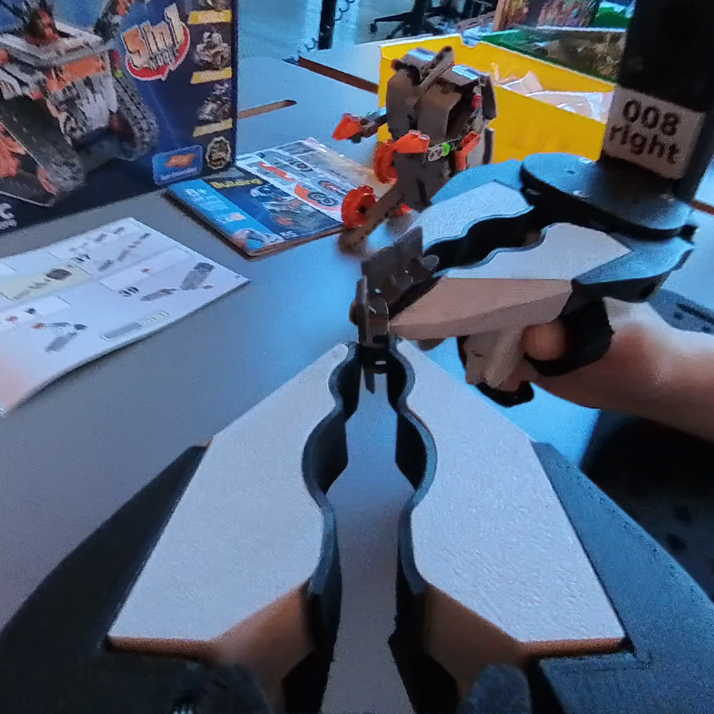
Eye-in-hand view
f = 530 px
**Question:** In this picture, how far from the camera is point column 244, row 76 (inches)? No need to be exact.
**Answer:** It's roughly 31 inches from the lens.

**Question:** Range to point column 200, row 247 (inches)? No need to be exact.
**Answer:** It's about 17 inches away.

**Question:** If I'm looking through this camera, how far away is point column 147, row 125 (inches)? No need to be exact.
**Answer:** Somewhere near 18 inches.

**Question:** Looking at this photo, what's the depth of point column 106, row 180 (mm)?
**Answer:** Looks like 445 millimetres.

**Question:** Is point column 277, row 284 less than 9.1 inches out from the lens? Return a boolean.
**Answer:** false

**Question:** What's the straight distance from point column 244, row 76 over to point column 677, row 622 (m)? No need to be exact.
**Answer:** Looks like 0.88 metres.

